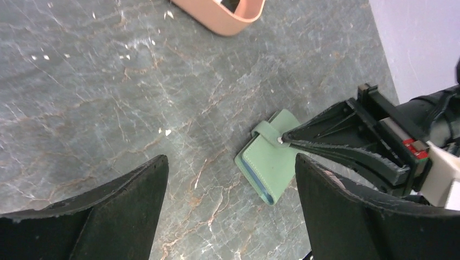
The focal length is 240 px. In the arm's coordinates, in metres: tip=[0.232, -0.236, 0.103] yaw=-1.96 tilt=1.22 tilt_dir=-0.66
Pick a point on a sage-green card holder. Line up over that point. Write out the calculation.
Sage-green card holder: pixel (266, 158)
Going straight down, the gripper lands at: (174, 170)
Offset right in the picture: about 0.102 m
Offset up in the picture: about 0.017 m
Picture right, in the arm's axes = (cos(yaw), sin(yaw)) = (cos(-1.96), sin(-1.96)) = (-0.379, -0.925)
Picture up, in the arm's axes = (-sin(yaw), cos(yaw)) = (0.925, -0.379)
Move = offset right * picture right + offset up * picture up = 0.102 * (-0.379, -0.925) + 0.017 * (0.925, -0.379) = (-0.023, -0.101) m
Target = tip + move = (0.232, -0.236) + (-0.023, -0.101) = (0.209, -0.337) m
Length of the move = sqrt((-0.023)^2 + (-0.101)^2) = 0.104 m
Lined up already (within 0.02 m)? 0.104 >= 0.02, so no
